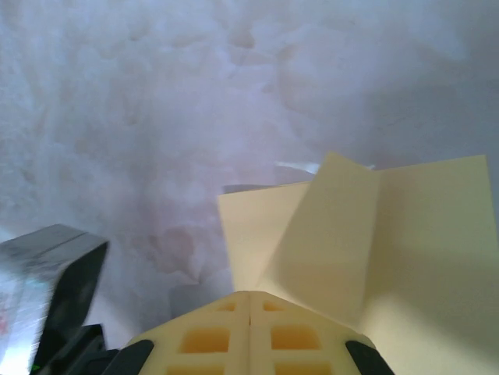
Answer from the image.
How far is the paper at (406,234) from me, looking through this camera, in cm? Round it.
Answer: From where the picture was taken, the paper at (406,234) is about 9 cm away.
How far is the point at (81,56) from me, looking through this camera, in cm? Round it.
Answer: From where the picture was taken, the point at (81,56) is about 20 cm away.
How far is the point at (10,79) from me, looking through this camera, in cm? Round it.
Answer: From where the picture was taken, the point at (10,79) is about 29 cm away.
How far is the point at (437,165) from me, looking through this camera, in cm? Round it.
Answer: From where the picture was taken, the point at (437,165) is about 9 cm away.
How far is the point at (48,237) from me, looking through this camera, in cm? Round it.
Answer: From where the picture was taken, the point at (48,237) is about 11 cm away.
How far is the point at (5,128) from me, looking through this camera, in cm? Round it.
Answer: From where the picture was taken, the point at (5,128) is about 31 cm away.
